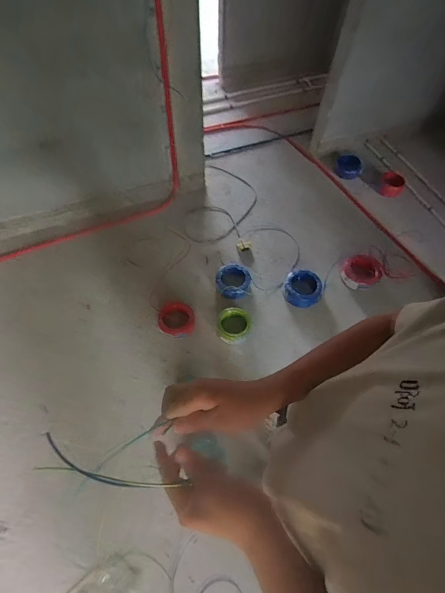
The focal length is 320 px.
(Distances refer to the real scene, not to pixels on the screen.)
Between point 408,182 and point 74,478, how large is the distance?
8.687ft

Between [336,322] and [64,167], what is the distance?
177.4 cm

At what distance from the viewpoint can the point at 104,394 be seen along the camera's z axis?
1488 millimetres

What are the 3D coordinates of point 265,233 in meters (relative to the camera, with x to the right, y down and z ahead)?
(0.273, -0.398, 2.033)

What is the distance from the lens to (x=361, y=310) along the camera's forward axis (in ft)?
5.941

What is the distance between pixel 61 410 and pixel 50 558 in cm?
53.9

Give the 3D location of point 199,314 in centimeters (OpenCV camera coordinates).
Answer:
(-12.0, 9.4, 168.9)

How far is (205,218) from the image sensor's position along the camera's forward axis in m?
2.091

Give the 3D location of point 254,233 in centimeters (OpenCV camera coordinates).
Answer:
(20.1, -40.1, 203.1)

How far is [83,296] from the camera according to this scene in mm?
1762

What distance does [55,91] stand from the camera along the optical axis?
152.7 centimetres

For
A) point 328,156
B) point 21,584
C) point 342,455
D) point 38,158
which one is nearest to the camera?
point 342,455

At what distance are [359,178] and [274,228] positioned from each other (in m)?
0.764

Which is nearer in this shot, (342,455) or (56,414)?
(342,455)

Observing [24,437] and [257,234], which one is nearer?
[24,437]

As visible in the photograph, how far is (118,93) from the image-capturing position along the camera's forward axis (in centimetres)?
159.6

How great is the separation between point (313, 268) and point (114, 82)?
1.417 metres

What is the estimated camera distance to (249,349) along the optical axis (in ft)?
5.455

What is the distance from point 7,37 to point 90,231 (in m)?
0.923

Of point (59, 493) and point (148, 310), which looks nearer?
point (59, 493)

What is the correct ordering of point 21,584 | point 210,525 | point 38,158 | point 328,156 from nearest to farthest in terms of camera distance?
point 210,525
point 21,584
point 38,158
point 328,156

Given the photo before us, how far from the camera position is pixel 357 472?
262 millimetres

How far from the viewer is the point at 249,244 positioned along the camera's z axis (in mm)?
1983
